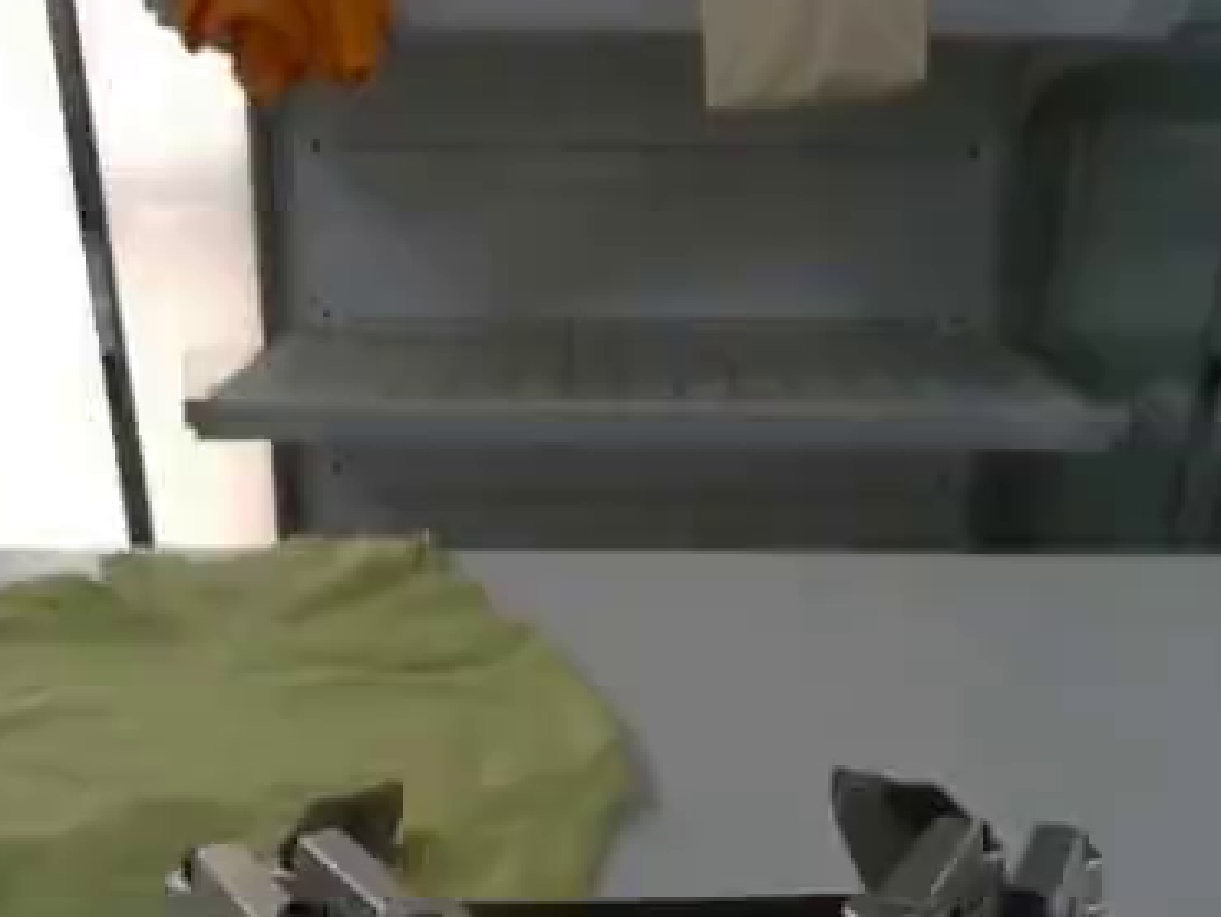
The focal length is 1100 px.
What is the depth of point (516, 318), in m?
1.38
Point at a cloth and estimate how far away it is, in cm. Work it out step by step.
Location: (810, 11)
Opposite edges: (704, 28), (925, 28)
Span in pixels = 925 − 704 = 221 px
True span ≈ 18.8 cm
Depth = focal length × true span ÷ span in pixels = 1100 × 18.8 ÷ 221 = 93.6 cm
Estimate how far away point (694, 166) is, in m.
1.31
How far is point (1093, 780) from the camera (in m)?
0.35
